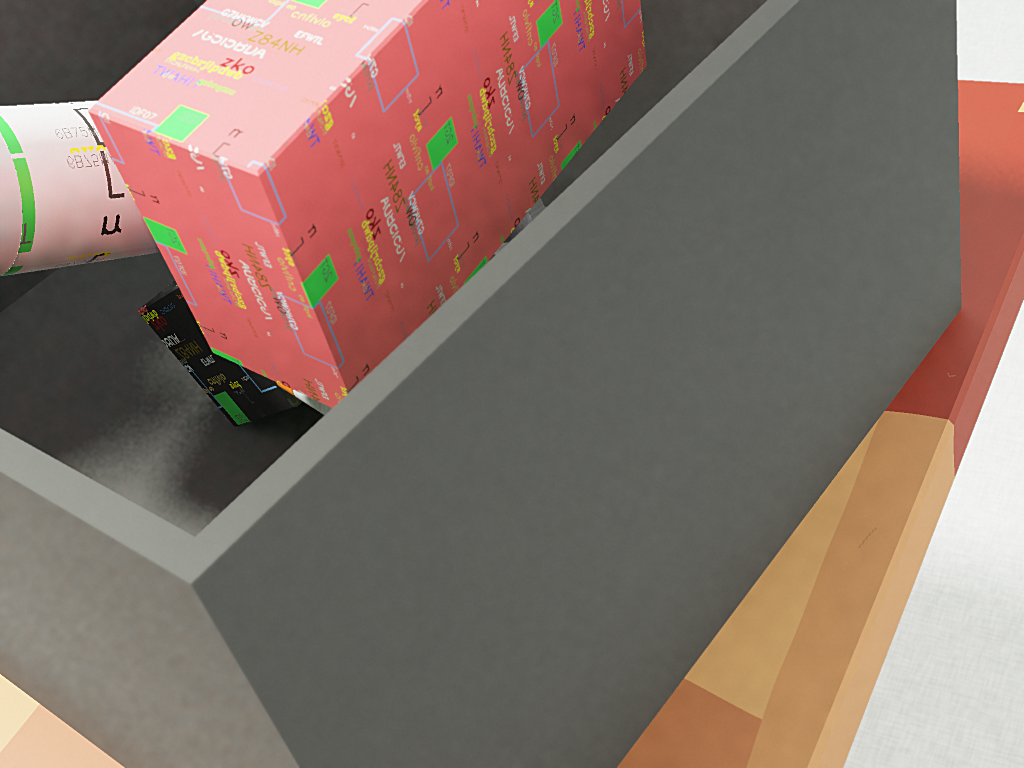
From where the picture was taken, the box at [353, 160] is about 13.6 inches away.
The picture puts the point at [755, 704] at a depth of 15.6 inches.
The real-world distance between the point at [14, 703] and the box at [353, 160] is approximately 9.4 inches.
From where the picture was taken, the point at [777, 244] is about 14.7 inches away.
